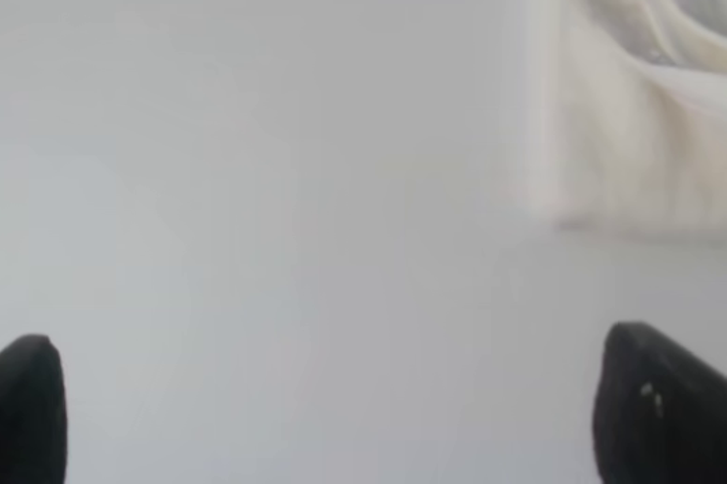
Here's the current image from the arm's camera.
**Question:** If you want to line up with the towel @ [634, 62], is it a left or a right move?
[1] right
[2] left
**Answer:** [1]

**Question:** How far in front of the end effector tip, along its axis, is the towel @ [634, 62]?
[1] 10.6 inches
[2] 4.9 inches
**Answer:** [1]

